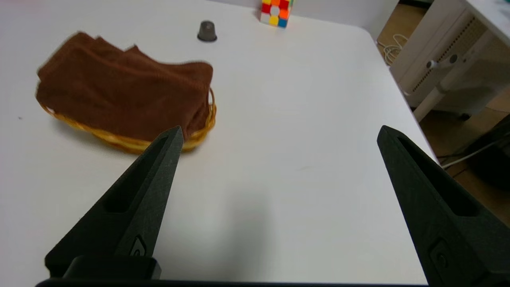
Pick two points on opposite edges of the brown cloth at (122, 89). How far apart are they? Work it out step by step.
Real size ≈ 16.0 cm
Opposite edges: (39, 69), (208, 110)
Size in pixels = √((208 - 39)² + (110 - 69)²) = 174 px
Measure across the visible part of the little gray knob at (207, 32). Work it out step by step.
Real size ≈ 3.8 cm
Opposite edges: (207, 20), (207, 42)
Size in pixels = 42 - 20 = 22 px
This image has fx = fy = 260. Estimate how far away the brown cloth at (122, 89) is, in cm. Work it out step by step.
Depth = focal length · real size / size in pixels = 260 · 16.0 / 174 = 23.9 cm
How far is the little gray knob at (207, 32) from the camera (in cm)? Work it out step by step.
Depth = focal length · real size / size in pixels = 260 · 3.8 / 22 = 44.9 cm
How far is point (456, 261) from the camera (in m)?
0.068
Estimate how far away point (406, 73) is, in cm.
123.4
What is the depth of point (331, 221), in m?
0.267
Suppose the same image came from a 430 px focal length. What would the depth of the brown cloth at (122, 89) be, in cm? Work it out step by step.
Depth = focal length · real size / size in pixels = 430 · 16.0 / 174 = 39.5 cm
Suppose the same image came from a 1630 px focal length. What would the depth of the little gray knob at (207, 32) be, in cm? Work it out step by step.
Depth = focal length · real size / size in pixels = 1630 · 3.8 / 22 = 281.5 cm
